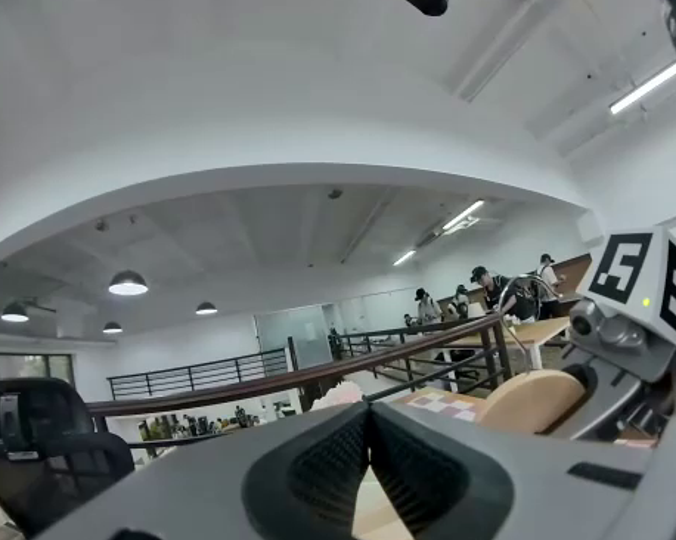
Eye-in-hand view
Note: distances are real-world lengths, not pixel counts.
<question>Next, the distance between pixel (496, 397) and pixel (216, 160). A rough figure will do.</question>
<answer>approx. 1.6 meters</answer>
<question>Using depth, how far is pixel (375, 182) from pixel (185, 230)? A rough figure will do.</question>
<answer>approx. 3.8 meters</answer>
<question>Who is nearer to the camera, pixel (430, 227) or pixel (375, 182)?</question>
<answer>pixel (375, 182)</answer>
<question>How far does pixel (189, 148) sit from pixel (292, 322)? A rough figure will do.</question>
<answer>approx. 5.3 meters</answer>
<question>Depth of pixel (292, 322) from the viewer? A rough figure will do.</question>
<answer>approx. 6.0 meters</answer>
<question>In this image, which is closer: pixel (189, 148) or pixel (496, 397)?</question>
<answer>pixel (496, 397)</answer>
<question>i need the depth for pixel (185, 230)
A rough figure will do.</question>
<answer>approx. 3.8 meters</answer>
